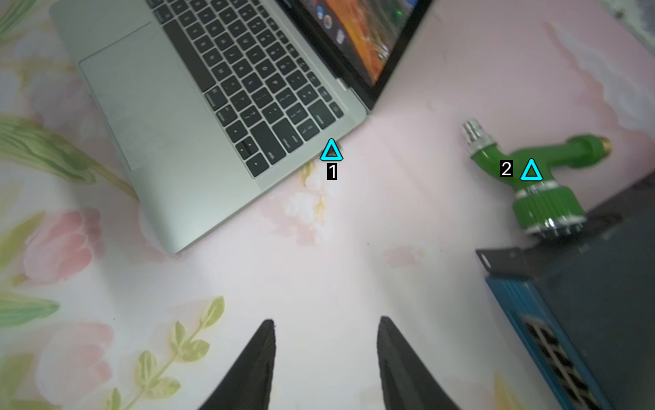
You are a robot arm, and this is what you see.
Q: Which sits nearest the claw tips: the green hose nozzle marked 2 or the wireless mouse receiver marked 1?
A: wireless mouse receiver
